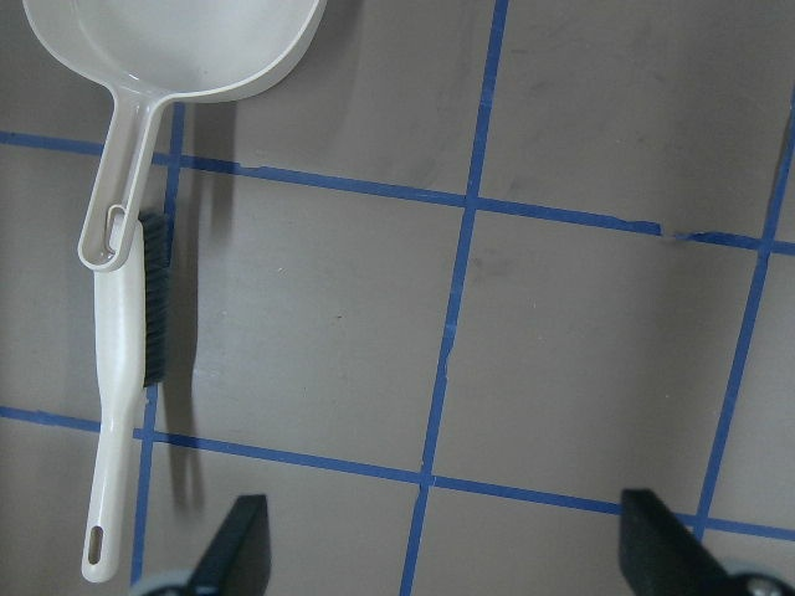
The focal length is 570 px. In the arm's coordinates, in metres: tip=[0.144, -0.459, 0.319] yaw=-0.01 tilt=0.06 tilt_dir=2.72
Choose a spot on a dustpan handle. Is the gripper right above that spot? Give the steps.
Dustpan handle: at (108, 226)
Going straight down, the gripper lands at: (436, 340)
Gap right in the image: about -0.222 m
Gap up in the image: about 0.096 m
Image right, in the arm's axes = (cos(yaw), sin(yaw)) = (cos(-0.01), sin(-0.01)) = (1.000, -0.010)
Image up, in the arm's axes = (-sin(yaw), cos(yaw)) = (0.010, 1.000)
Move = gap right * image right + gap up * image up = -0.222 * (1.000, -0.010) + 0.096 * (0.010, 1.000) = (-0.221, 0.098) m
New position = tip + move = (0.144, -0.459) + (-0.221, 0.098) = (-0.077, -0.361) m
Distance to move = sqrt((-0.221)^2 + 0.098^2) = 0.242 m
Lined up (within 0.02 m)? 0.242 >= 0.02, so no
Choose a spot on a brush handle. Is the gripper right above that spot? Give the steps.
Brush handle: at (119, 298)
Going straight down, the gripper lands at: (436, 340)
Gap right in the image: about -0.236 m
Gap up in the image: about 0.044 m
Image right, in the arm's axes = (cos(yaw), sin(yaw)) = (cos(-0.01), sin(-0.01)) = (1.000, -0.010)
Image up, in the arm's axes = (-sin(yaw), cos(yaw)) = (0.010, 1.000)
Move = gap right * image right + gap up * image up = -0.236 * (1.000, -0.010) + 0.044 * (0.010, 1.000) = (-0.236, 0.046) m
New position = tip + move = (0.144, -0.459) + (-0.236, 0.046) = (-0.092, -0.413) m
Distance to move = sqrt((-0.236)^2 + 0.046^2) = 0.240 m
Lined up (within 0.02 m)? 0.240 >= 0.02, so no
